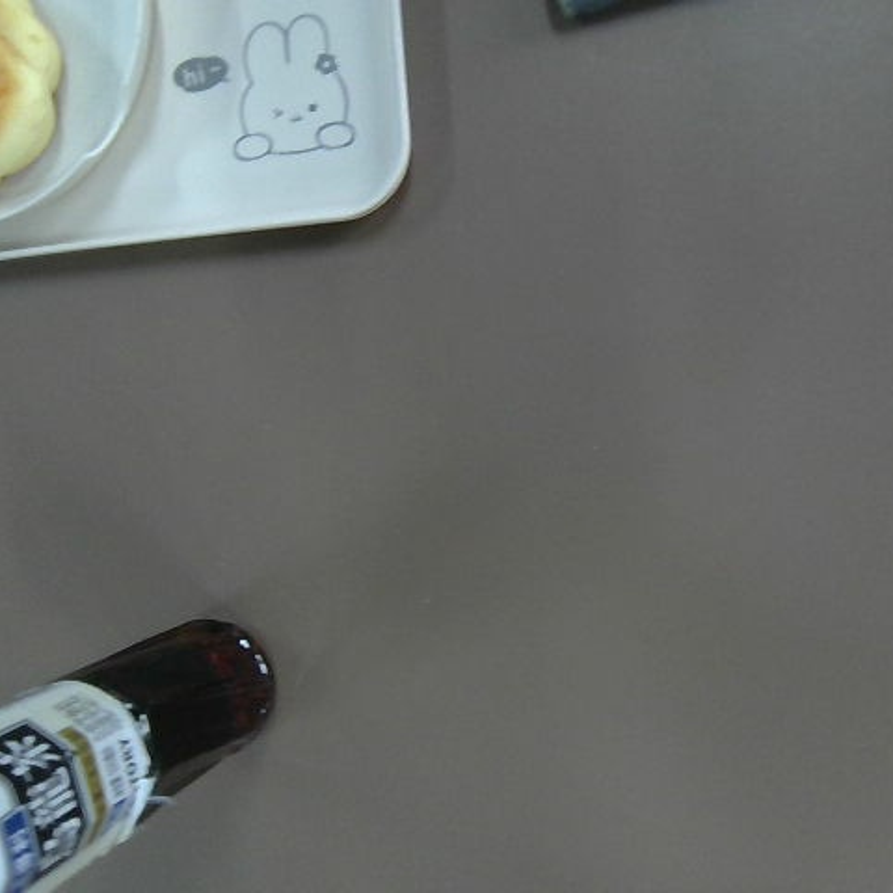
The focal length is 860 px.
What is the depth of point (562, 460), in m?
0.382
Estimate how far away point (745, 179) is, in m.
0.366
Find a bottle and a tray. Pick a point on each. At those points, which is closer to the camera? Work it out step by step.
Bottle: pixel (47, 780), depth ~ 27.1 cm
Tray: pixel (266, 121), depth ~ 40.2 cm
Comparison: 27.1 < 40.2
Closer to the camera: bottle
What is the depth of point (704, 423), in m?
0.371
